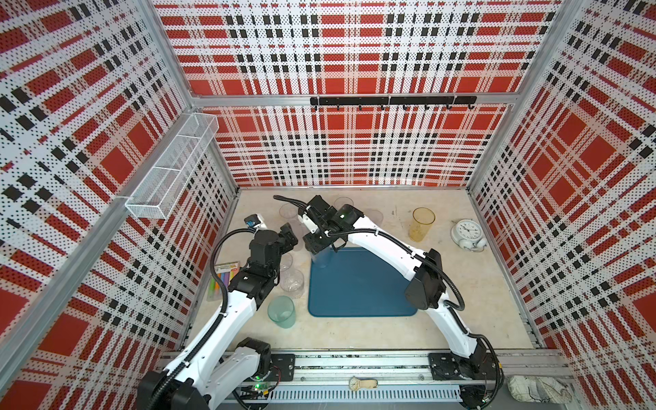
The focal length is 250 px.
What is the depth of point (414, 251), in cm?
56.5
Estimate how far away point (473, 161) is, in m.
1.159
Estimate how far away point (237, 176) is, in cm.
122.4
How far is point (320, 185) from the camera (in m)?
1.284
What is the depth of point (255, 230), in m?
0.657
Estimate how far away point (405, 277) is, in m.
0.574
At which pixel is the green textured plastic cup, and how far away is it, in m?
(282, 312), 0.849 m
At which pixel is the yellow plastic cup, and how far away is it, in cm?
(422, 220), 93.3 cm
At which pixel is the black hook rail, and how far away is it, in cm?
(336, 101), 89.7 cm
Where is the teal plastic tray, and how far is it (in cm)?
(343, 282), 91.1 cm
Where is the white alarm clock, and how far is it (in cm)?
(467, 234), 100.9 cm
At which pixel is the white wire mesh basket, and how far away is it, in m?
(162, 187), 0.715 m
